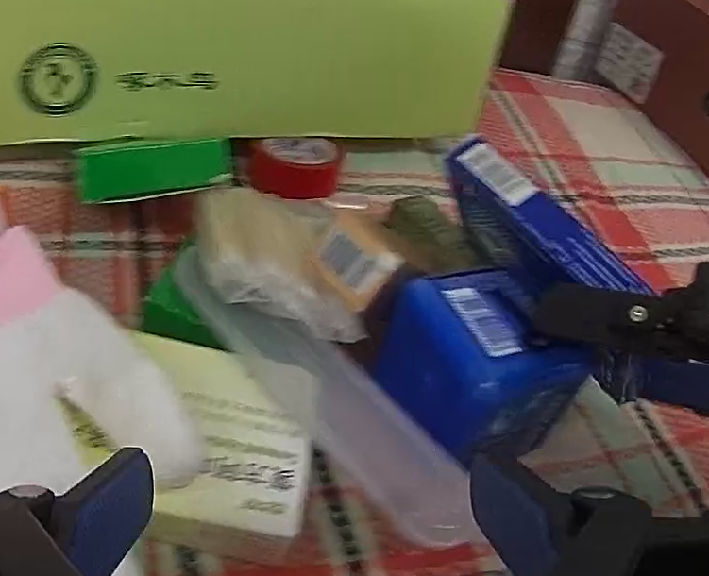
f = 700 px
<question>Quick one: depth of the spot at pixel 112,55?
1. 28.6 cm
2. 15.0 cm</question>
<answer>1. 28.6 cm</answer>
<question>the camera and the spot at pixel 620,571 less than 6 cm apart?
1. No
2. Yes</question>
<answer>1. No</answer>
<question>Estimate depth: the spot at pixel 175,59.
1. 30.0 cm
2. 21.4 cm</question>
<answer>1. 30.0 cm</answer>
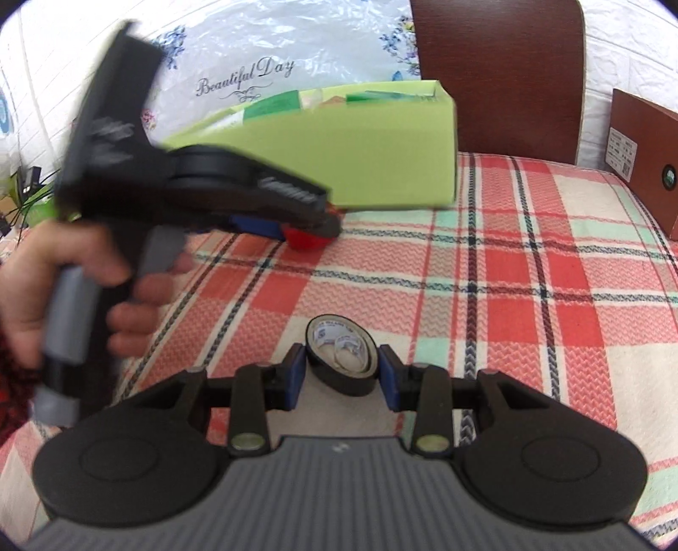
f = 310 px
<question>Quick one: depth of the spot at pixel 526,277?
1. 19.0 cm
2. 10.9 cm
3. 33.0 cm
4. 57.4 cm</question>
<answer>1. 19.0 cm</answer>
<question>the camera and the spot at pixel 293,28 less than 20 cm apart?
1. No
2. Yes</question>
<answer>1. No</answer>
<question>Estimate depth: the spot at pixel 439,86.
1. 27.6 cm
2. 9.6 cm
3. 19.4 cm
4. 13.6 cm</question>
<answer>1. 27.6 cm</answer>
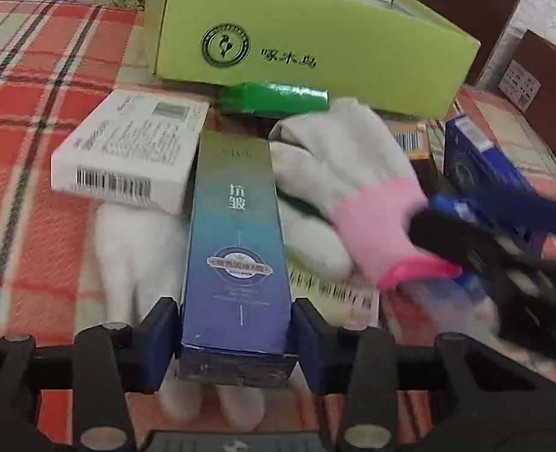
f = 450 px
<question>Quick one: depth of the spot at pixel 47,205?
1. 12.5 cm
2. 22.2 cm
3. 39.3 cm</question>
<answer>2. 22.2 cm</answer>
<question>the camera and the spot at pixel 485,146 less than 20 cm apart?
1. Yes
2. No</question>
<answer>2. No</answer>
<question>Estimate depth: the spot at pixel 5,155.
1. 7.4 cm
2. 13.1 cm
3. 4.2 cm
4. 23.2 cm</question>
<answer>4. 23.2 cm</answer>
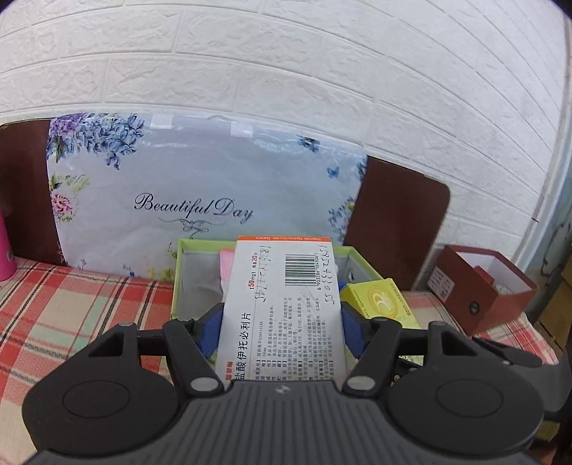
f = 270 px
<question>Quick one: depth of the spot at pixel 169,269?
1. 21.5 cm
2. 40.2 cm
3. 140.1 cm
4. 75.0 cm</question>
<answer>2. 40.2 cm</answer>
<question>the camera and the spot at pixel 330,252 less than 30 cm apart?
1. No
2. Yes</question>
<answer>2. Yes</answer>
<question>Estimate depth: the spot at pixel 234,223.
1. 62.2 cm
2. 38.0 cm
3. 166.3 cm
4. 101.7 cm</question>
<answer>2. 38.0 cm</answer>
